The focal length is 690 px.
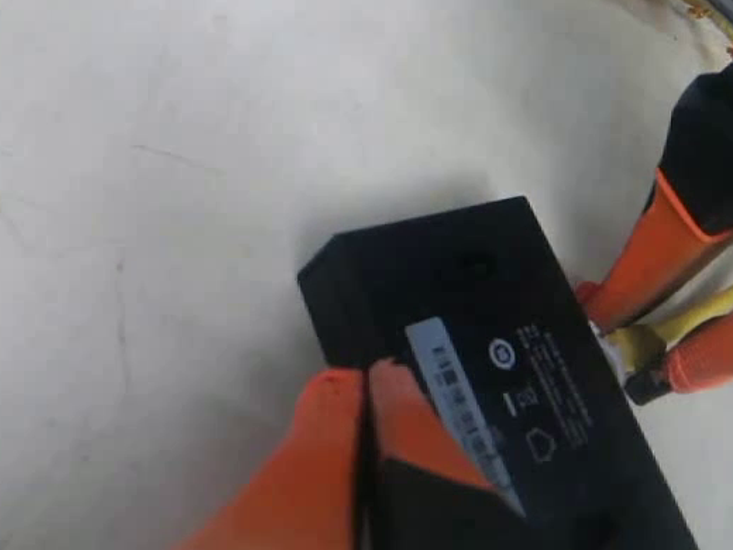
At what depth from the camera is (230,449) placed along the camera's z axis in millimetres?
135

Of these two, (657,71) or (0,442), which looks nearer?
(0,442)

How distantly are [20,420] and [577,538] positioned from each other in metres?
0.10

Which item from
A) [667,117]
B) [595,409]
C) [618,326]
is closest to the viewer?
[595,409]

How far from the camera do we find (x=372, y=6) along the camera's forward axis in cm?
20.0

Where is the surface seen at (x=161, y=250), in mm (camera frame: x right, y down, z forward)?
(-43, -5, 144)

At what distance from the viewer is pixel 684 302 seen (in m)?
0.21

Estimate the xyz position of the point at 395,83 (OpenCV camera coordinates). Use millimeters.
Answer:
(8, -54, 192)

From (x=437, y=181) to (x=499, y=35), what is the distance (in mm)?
68

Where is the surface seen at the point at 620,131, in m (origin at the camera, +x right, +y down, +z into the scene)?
(0.084, -0.047, 0.228)

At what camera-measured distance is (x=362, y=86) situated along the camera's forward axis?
18.5 cm

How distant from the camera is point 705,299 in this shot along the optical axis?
209 mm

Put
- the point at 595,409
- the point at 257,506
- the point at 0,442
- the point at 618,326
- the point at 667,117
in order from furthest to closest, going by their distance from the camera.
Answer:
1. the point at 667,117
2. the point at 618,326
3. the point at 595,409
4. the point at 0,442
5. the point at 257,506

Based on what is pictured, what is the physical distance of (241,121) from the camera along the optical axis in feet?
0.54

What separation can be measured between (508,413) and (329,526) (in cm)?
6.9

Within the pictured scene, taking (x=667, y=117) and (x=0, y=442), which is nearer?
(x=0, y=442)

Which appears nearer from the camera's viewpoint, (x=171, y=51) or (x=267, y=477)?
(x=267, y=477)

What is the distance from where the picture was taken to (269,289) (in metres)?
0.15

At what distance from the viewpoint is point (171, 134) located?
155mm

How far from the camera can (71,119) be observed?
0.478ft

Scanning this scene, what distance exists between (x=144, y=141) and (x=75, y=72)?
0.02 metres

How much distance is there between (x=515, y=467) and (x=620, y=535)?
0.98 inches

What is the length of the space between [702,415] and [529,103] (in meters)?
0.10
